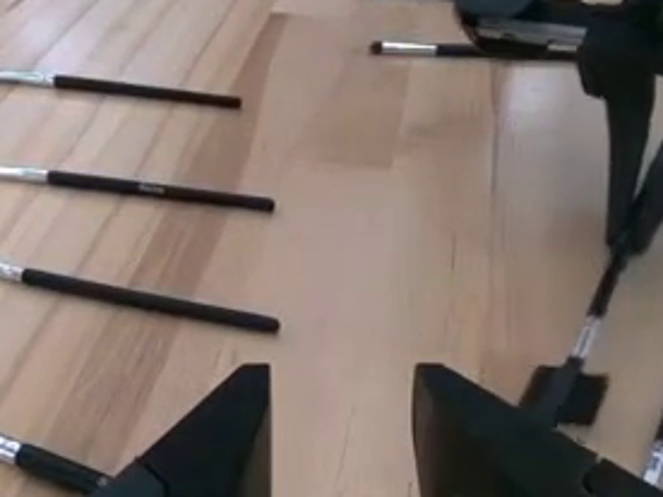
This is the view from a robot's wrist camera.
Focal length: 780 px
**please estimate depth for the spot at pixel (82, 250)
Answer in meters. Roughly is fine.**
0.31 meters

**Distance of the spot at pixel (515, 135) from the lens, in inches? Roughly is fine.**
15 inches

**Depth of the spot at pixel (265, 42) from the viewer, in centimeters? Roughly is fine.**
45 centimeters

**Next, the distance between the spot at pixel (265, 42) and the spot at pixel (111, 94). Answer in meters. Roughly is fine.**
0.10 meters

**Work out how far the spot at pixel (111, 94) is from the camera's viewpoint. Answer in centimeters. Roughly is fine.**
40 centimeters

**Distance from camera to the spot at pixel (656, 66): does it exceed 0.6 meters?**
no

